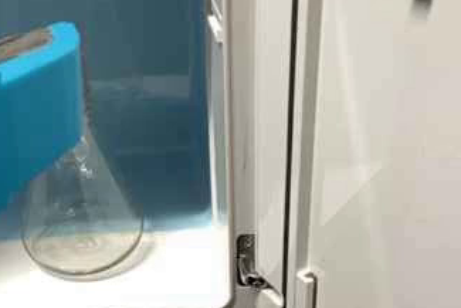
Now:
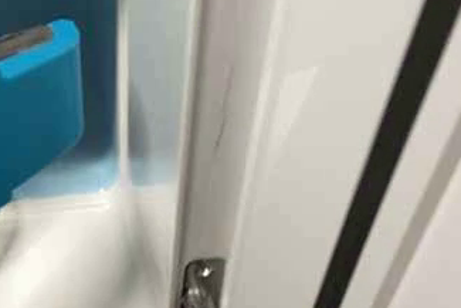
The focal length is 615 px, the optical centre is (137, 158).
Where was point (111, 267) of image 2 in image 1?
[205, 264]
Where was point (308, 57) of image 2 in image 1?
[267, 121]
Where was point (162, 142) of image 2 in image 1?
[223, 174]
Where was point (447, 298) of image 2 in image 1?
[323, 214]
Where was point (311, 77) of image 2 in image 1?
[269, 129]
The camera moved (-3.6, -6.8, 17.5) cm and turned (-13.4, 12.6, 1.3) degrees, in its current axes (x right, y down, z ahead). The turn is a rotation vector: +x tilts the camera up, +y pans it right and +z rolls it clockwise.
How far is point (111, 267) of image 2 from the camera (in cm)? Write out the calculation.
In image 1: (205, 264)
Lens distortion: small
With the camera's turn undone = (205, 264) rotated by (13.4, -12.6, -1.3) degrees = (69, 119)
Parallax in y = 119 - 267 = -148 px
Pixels from centre = 119 - 158 = -39 px
Depth = (focal length * move down - pixels from centre * move ahead) / parallax = (615 * (-6.8) - (-39) * 17.5) / (-148) = (-4182 - (-682.5)) / (-148) = -3499.5 / (-148) = 23.6 cm
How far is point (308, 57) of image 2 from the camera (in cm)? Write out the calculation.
In image 1: (267, 121)
Lens distortion: small
With the camera's turn undone = (267, 121) rotated by (13.4, -12.6, -1.3) degrees = (129, -28)
Parallax in x = 129 - 308 = -179 px
Pixels from centre = 129 - 137 = -8 px
Depth = (focal length * move right - pixels from centre * move ahead) / parallax = (615 * (-3.6) - (-8) * 17.5) / (-179) = (-2214 - (-140)) / (-179) = -2074 / (-179) = 11.6 cm
